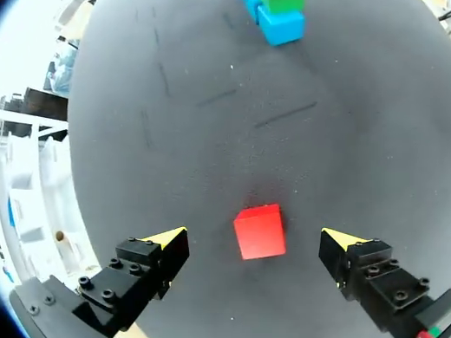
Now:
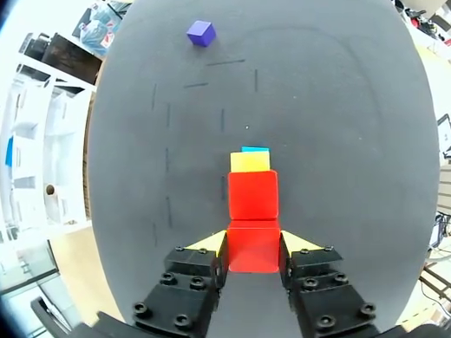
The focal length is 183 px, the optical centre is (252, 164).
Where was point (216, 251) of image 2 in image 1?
on the gripper
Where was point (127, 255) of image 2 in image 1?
[115, 201]
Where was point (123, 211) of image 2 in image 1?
[105, 130]
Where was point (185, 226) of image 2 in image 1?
[188, 80]
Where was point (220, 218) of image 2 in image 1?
[236, 45]
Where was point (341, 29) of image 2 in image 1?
out of view
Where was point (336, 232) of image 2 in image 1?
[376, 31]
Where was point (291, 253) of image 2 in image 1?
on the gripper
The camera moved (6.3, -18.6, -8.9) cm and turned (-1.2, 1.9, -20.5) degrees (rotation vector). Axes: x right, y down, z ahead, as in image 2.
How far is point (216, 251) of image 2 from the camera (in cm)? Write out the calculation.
Same point in image 1: it moves with the camera, so can't triangulate
Estimated depth ≈ 7.8 cm
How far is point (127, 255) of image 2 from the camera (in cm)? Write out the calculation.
Same point in image 1: (115, 201)
Lens distortion: too large to triangulate
Estimated depth ≈ 24.5 cm
